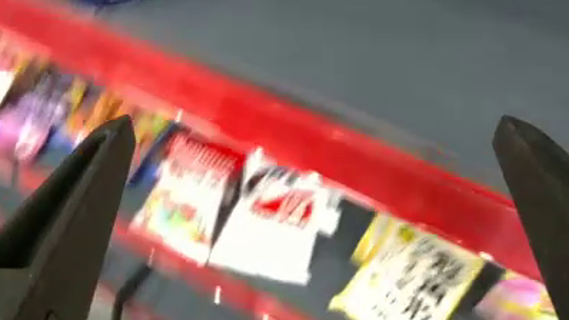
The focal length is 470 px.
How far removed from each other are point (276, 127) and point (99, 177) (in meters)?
0.17

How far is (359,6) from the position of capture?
0.32m

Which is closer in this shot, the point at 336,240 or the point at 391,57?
the point at 391,57

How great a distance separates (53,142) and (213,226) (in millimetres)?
310

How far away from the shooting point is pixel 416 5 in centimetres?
32.0

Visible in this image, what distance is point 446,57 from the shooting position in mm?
291

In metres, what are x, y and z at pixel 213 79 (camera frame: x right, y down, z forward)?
(-0.041, -0.047, 0.274)

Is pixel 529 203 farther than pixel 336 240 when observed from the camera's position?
No

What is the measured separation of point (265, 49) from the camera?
0.29m

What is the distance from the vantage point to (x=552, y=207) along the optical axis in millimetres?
100

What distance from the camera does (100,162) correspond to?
107 millimetres

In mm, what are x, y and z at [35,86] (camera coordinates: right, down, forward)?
(-425, -125, 790)

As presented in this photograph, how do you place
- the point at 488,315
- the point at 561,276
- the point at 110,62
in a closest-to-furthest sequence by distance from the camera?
the point at 561,276 → the point at 110,62 → the point at 488,315

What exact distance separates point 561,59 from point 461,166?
4.57 inches

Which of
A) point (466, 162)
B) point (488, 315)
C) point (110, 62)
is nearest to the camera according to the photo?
point (466, 162)

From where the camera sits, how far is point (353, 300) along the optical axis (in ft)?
2.02

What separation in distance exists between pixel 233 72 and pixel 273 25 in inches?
1.96

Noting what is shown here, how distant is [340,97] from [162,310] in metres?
0.89

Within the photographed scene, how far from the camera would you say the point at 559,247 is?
3.87 inches

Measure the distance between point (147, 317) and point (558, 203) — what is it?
1042 millimetres

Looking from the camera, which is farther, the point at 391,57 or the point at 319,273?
the point at 319,273

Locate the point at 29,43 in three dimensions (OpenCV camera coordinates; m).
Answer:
(-0.187, -0.085, 0.339)

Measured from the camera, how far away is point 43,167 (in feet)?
2.42
